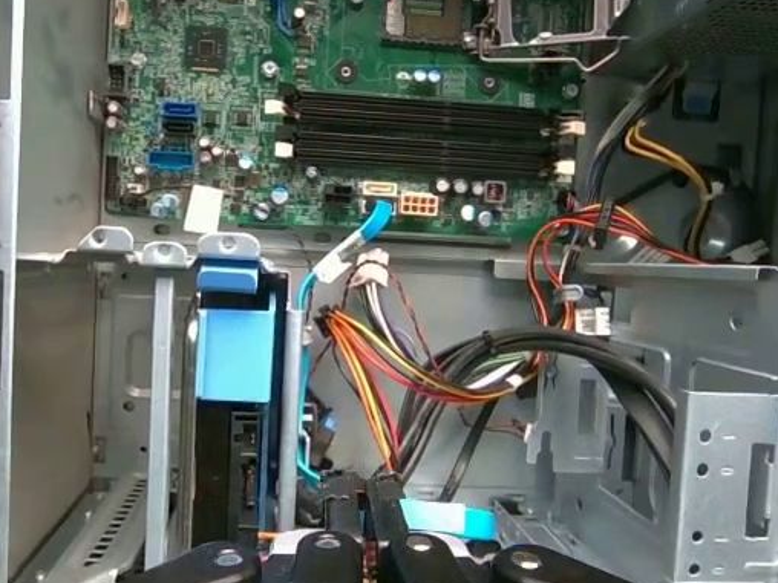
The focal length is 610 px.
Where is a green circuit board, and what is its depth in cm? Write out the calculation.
Position in the image: (202, 40)
Endpoints: (111, 68), (538, 68)
Apparent size = 538 − 111 = 427 px
Physical size ≈ 22.3 cm
Distance = focal length × physical size ÷ apparent size = 610 × 22.3 ÷ 427 = 31.9 cm
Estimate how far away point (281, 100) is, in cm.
31.5
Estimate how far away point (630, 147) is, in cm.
29.7
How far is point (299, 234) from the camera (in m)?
0.326
